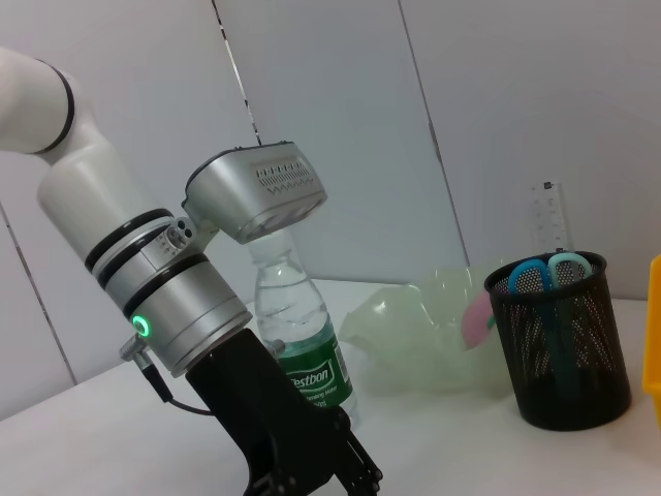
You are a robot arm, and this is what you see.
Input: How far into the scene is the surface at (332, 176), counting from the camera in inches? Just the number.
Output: 36.9
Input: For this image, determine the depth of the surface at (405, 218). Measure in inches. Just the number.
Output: 33.0
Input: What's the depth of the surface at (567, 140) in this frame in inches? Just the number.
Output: 23.7
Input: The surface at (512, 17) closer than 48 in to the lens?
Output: yes
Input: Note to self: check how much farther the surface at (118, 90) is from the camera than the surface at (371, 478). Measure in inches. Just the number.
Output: 22.4
